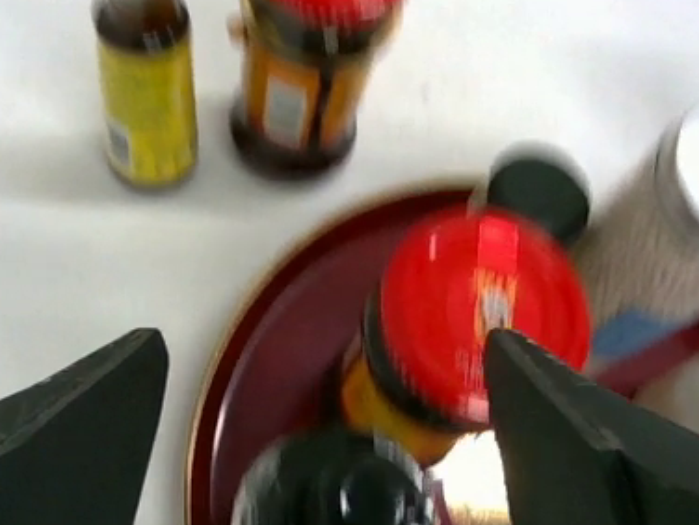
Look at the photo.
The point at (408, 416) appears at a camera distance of 0.223 m.
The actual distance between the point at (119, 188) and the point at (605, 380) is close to 0.263 m.
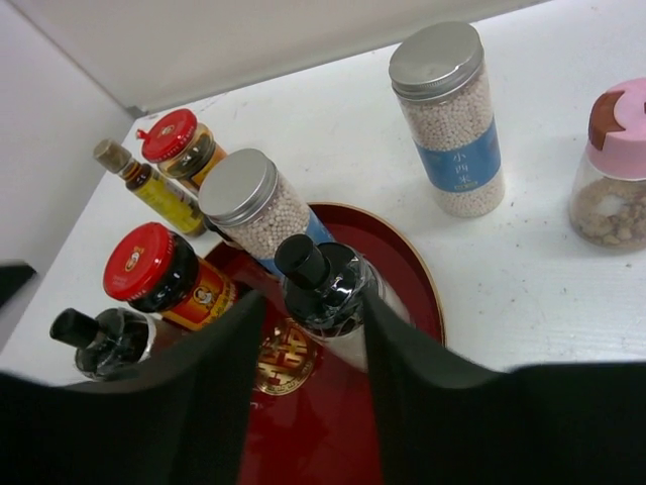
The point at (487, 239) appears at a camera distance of 0.331 m.
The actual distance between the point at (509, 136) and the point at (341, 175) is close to 0.173 m.
